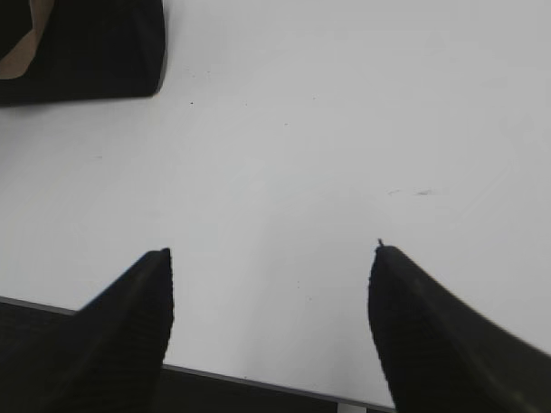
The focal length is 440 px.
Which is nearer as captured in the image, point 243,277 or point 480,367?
point 480,367

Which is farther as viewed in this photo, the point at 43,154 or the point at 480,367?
the point at 43,154

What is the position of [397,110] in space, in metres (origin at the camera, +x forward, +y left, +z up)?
(0.441, -0.122, 0.096)

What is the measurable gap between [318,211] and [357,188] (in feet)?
0.142

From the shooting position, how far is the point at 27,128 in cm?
41.7

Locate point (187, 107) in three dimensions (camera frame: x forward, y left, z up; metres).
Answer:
(0.435, 0.086, 0.097)

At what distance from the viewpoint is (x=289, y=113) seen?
435 mm

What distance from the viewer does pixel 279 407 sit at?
0.978m

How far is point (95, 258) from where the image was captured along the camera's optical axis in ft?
1.150

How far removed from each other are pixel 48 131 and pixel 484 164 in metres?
0.404

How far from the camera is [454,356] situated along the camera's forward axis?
0.240ft

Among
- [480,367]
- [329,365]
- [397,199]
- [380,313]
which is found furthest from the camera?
[397,199]

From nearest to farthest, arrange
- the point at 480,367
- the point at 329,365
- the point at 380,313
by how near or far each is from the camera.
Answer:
the point at 480,367 → the point at 380,313 → the point at 329,365

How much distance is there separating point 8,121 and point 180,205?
19.3 cm

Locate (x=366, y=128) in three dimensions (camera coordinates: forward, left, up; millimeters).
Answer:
(427, -88, 75)

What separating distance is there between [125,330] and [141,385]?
0.71 inches

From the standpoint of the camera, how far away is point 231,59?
0.474m

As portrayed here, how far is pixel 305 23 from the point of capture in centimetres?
50.8

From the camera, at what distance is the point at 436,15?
52.2cm

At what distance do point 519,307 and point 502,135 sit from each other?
6.84 inches

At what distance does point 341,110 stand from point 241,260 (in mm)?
188

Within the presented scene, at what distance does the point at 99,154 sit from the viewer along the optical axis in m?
0.403
